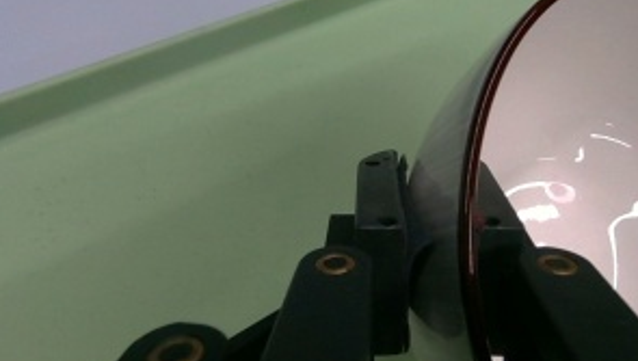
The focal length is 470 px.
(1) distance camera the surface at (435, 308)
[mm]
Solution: It's roughly 79 mm from the lens.
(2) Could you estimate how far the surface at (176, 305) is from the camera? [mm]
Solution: It's roughly 149 mm from the lens.
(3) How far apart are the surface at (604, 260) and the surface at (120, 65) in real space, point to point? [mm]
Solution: 174 mm
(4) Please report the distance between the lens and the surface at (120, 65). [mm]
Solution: 158 mm, roughly.
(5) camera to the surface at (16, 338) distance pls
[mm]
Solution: Roughly 139 mm from the viewpoint.
